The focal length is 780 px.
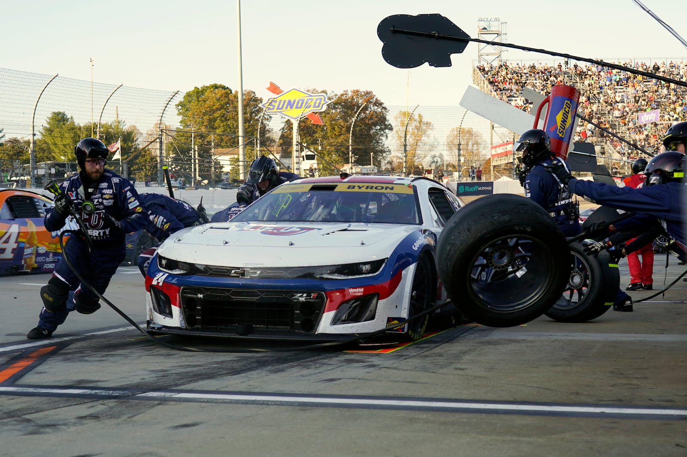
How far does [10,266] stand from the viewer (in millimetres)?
11844

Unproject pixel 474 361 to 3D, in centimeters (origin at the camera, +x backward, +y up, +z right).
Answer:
(-485, -83, 82)

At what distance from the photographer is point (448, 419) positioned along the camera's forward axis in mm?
3465

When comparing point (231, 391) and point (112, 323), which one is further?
point (112, 323)

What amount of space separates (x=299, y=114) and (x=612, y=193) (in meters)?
34.9

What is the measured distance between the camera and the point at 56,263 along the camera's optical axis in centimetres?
1256

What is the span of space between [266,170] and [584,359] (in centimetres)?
508

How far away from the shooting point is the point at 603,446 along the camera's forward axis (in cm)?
302

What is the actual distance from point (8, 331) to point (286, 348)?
277 centimetres

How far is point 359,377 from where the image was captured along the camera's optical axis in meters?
4.40

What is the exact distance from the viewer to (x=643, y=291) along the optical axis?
34.3ft

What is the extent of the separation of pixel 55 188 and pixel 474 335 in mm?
3486

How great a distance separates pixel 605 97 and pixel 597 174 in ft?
118

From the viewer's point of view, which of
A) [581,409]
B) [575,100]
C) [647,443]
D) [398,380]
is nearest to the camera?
[647,443]

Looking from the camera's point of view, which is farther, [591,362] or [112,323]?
[112,323]

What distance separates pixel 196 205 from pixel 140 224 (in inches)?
612

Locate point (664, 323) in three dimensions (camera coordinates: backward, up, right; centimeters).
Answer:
(-697, -85, 289)

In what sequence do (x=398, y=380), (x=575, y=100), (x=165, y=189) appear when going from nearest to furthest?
(x=398, y=380) → (x=575, y=100) → (x=165, y=189)

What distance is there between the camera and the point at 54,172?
19.6m

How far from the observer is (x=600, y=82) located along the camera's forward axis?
44875mm

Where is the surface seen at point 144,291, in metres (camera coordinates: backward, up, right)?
(-10.14, -0.83, -2.61)

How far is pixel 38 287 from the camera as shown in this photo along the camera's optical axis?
1033 centimetres

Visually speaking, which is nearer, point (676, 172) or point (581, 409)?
point (581, 409)
